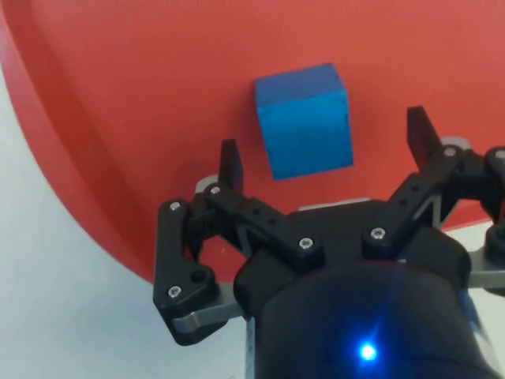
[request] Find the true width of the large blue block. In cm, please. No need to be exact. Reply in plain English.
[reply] 5 cm, roughly.
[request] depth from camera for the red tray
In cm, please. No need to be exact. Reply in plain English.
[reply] It's roughly 31 cm from the lens.
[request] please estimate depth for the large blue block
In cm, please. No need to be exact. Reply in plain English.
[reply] Somewhere near 26 cm.
